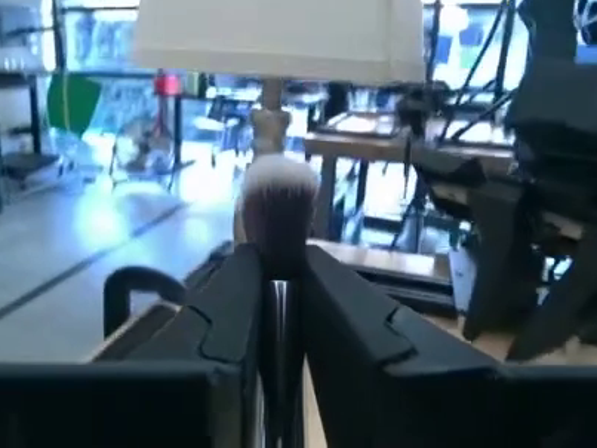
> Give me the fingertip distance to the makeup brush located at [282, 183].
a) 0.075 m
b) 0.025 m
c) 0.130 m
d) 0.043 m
b)
